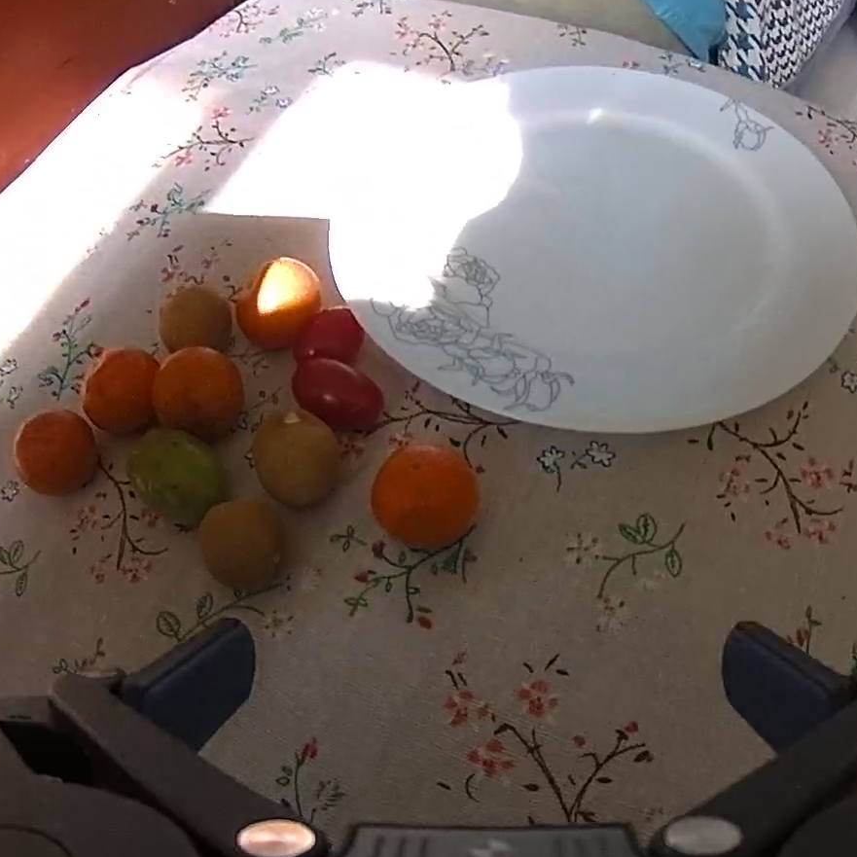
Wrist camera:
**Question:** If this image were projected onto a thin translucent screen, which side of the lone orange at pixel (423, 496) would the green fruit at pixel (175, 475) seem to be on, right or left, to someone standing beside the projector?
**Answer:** Left.

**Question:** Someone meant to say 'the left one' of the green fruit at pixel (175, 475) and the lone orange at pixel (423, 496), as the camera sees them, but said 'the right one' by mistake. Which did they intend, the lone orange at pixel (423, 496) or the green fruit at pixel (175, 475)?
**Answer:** The green fruit.

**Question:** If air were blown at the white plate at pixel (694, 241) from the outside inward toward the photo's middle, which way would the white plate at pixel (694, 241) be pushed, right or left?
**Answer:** Left.

